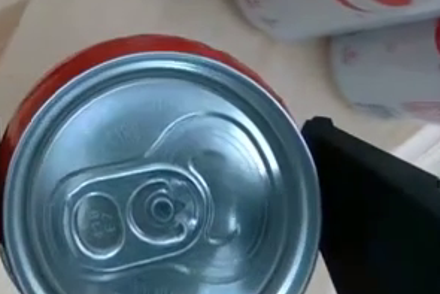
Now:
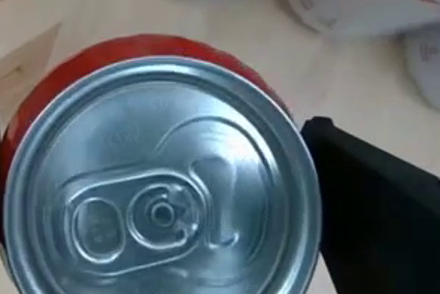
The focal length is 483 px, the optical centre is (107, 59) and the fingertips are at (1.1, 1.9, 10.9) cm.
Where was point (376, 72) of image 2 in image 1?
[305, 70]
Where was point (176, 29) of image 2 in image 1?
[138, 16]
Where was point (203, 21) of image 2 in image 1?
[160, 10]
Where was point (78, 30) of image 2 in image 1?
[43, 9]
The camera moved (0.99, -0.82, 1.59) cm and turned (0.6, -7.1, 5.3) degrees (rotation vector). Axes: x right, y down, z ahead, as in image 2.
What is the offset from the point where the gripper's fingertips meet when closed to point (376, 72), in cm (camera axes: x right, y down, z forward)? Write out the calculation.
In image 1: (305, 70)
Lens distortion: small
Corrected for the turn = (305, 70) rotated by (-0.6, 7.1, -5.3) degrees = (379, 54)
Shift in y = 54 - 72 = -18 px
Pixels from centre = 54 - 59 = -5 px
Depth = (focal length * move down - pixels from centre * move ahead) / shift = (483 * (-0.82) - (-5) * 1.59) / (-18) = (-396.06 - (-7.95)) / (-18) = -388.11 / (-18) = 21.6 cm
Right of the camera = (x - centre x) * depth / focal length = (376 - 107) * 21.6 / 483 = 12.0 cm
Down from the camera = (y - centre y) * depth / focal length = (72 - 59) * 21.6 / 483 = 0.6 cm
Offset = (right, down, depth) - fingertips = (12.0, 0.6, 21.6) - (1.1, 1.9, 10.9) = (10.9, -1.3, 10.7) cm
Between the fingers? no
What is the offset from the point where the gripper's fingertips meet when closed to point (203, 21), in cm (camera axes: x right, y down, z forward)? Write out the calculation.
In image 1: (160, 10)
Lens distortion: small
Corrected for the turn = (160, 10) rotated by (-0.6, 7.1, -5.3) degrees = (217, 7)
Shift in x = 217 - 203 = 14 px
Pixels from centre = 217 - 107 = 110 px
Depth = (focal length * move right - pixels from centre * move ahead) / shift = (483 * 0.99 - 110 * 1.59) / 14 = (478.17 - 174.9) / 14 = 303.27 / 14 = 21.7 cm
Right of the camera = (x - centre x) * depth / focal length = (203 - 107) * 21.7 / 483 = 4.3 cm
Down from the camera = (y - centre y) * depth / focal length = (21 - 59) * 21.7 / 483 = -1.7 cm
Offset = (right, down, depth) - fingertips = (4.3, -1.7, 21.7) - (1.1, 1.9, 10.9) = (3.2, -3.6, 10.8) cm
Between the fingers? no
